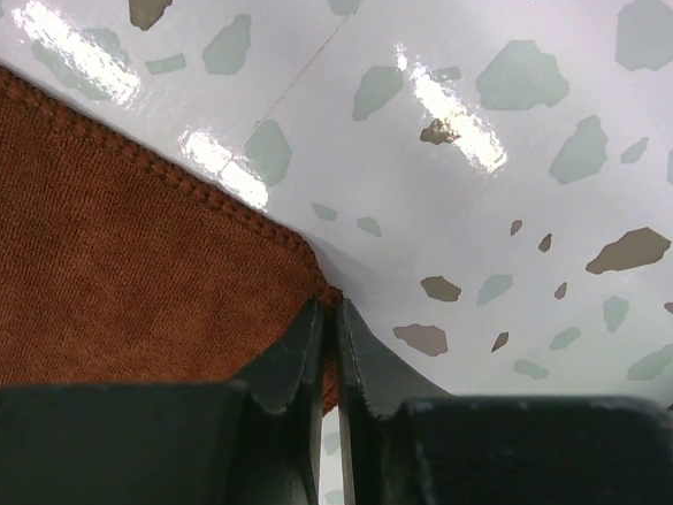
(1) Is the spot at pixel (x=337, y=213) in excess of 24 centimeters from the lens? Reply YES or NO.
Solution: NO
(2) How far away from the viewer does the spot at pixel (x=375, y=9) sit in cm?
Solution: 11.1
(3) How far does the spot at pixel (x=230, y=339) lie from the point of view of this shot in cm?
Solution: 15.6
